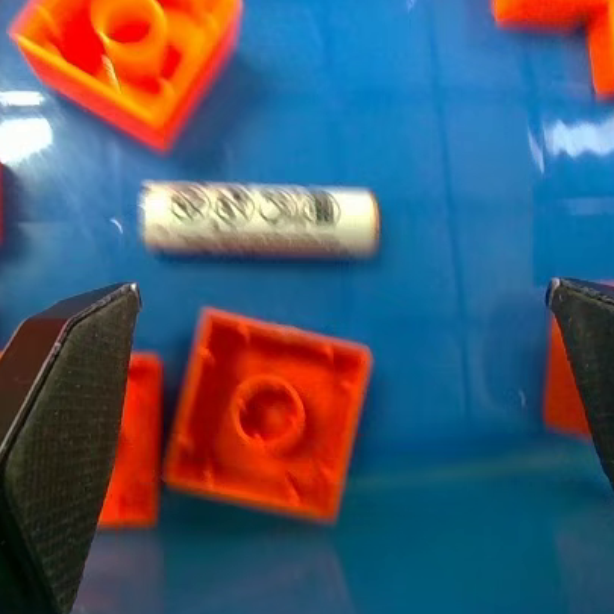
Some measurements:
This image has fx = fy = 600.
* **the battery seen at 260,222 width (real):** 0.015 m.
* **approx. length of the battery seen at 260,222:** 0.051 m.
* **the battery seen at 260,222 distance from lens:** 0.126 m.
